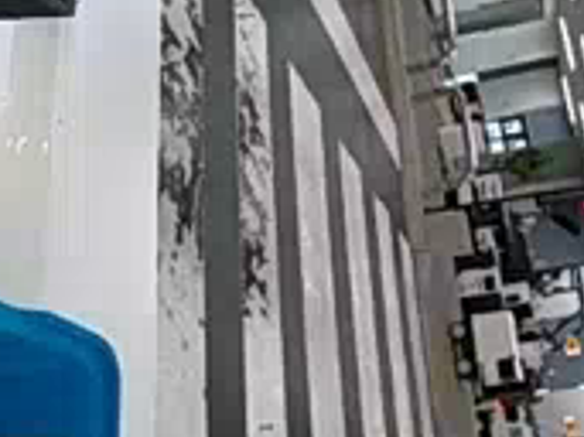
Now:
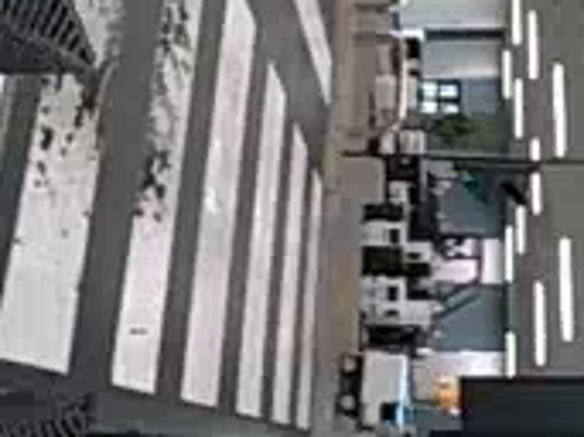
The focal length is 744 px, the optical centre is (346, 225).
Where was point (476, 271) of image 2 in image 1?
[578, 302]
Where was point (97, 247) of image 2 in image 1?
[215, 352]
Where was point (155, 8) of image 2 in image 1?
[230, 118]
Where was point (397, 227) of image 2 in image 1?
[491, 273]
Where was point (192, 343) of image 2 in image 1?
[317, 428]
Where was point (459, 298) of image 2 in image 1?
[566, 333]
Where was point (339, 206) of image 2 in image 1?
[431, 264]
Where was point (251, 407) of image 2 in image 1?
out of view
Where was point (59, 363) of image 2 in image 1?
out of view
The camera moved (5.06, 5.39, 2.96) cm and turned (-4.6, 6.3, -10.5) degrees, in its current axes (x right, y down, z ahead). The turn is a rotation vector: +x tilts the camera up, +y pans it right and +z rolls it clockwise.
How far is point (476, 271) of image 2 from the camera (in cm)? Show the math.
Match in image 1: (578, 302)
Lens distortion: small
With the camera's turn undone = (578, 302) rotated by (4.6, -6.3, 10.5) degrees = (478, 273)
Disparity in x = 478 − 476 = 2 px, too small to triangulate
Depth ≈ 1173.3 cm
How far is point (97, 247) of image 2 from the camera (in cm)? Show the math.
Match in image 1: (215, 352)
Lens distortion: small
With the camera's turn undone = (215, 352) rotated by (4.6, -6.3, 10.5) degrees = (115, 260)
Disparity in x = 115 − 97 = 18 px
Pixels from centre = 115 − 346 = -231 px
Depth = (focal length × move right − pixels from centre × move ahead) / disparity = (744 × 5.06 − (-231) × 2.96) / 18 = (3764.64 − (-683.76)) / 18 = 4448.4 / 18 = 247.1 cm
